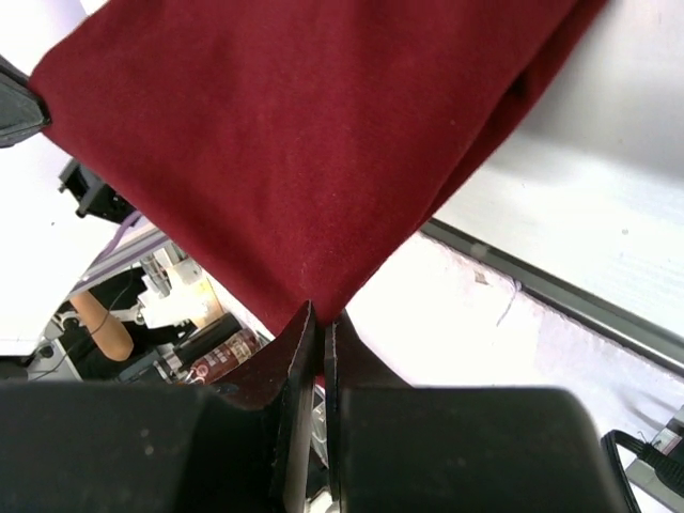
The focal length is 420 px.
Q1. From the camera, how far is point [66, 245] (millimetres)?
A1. 451mm

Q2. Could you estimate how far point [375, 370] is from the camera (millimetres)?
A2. 85mm

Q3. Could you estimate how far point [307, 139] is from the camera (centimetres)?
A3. 18.1cm

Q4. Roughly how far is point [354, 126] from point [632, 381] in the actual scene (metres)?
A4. 0.189m

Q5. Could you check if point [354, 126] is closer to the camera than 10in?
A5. yes

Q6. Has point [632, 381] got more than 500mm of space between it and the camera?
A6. no

